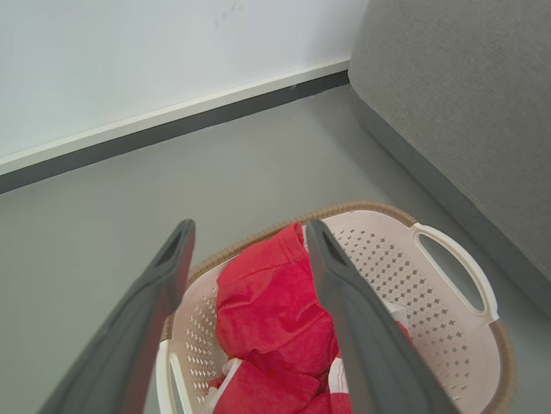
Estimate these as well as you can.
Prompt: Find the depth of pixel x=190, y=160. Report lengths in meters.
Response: 0.551 m.

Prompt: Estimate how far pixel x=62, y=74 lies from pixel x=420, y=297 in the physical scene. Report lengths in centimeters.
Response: 59.1 cm.

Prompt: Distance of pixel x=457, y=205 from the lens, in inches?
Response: 16.6 in.

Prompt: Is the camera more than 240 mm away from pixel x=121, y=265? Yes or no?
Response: Yes.

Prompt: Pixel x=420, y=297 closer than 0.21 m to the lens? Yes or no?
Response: No.

